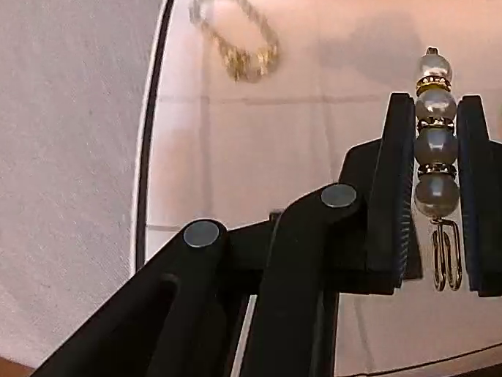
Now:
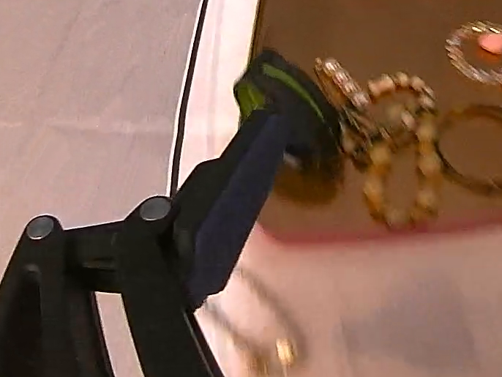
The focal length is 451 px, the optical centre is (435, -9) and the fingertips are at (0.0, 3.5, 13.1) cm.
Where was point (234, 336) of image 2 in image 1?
[220, 40]
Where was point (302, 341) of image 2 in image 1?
[279, 52]
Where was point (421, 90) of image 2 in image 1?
out of view
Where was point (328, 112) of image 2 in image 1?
out of view
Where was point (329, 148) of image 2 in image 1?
out of view
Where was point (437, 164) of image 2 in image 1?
out of view
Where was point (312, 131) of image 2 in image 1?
out of view
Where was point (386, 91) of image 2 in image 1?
out of view
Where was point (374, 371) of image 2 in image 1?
[340, 83]
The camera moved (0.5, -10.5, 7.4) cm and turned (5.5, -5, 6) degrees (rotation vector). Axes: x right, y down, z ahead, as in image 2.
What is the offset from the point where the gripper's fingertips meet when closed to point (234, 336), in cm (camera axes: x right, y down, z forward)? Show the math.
In image 1: (220, 40)
Lens distortion: too large to triangulate
Depth by eye ≈ 15.2 cm
Right of the camera ≈ -9.6 cm
Down from the camera ≈ 16.5 cm
From the fingertips = (right, down, depth) − fingertips = (-9.6, 16.5, 15.2) − (0.0, 3.5, 13.1) = (-9.6, 13.0, 2.1) cm
If I closed now, would that point be between the fingertips? no
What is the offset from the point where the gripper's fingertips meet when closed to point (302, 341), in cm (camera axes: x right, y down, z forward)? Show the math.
In image 1: (279, 52)
Lens distortion: too large to triangulate
Depth by eye ≈ 15.9 cm
Right of the camera ≈ -6.3 cm
Down from the camera ≈ 16.6 cm
From the fingertips = (right, down, depth) − fingertips = (-6.3, 16.6, 15.9) − (0.0, 3.5, 13.1) = (-6.3, 13.1, 2.8) cm
If I closed now, would that point be between the fingertips? no
